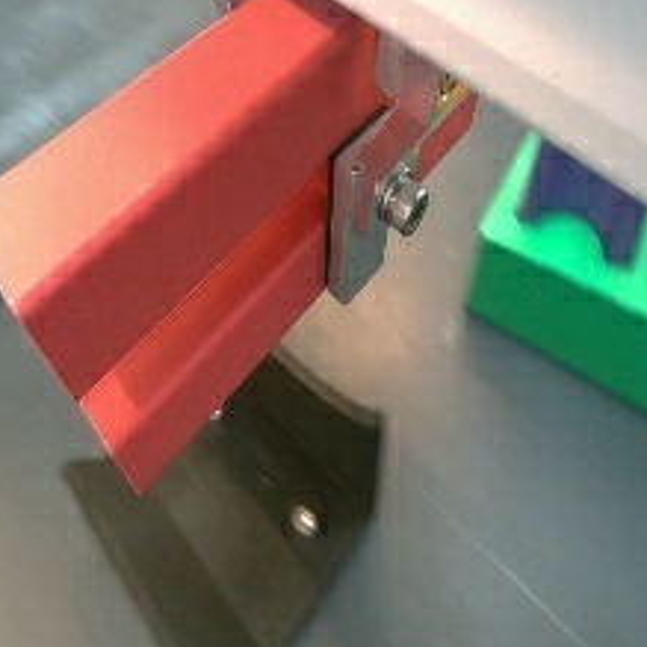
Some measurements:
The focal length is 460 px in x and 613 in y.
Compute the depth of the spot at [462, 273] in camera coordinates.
~32.6 cm.
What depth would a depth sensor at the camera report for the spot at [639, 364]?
~25.4 cm.
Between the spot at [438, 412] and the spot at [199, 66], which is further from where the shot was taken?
The spot at [438, 412].
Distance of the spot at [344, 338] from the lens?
~30.2 cm.
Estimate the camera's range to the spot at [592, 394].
~27.5 cm.
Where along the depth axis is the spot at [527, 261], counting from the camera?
~26.4 cm.
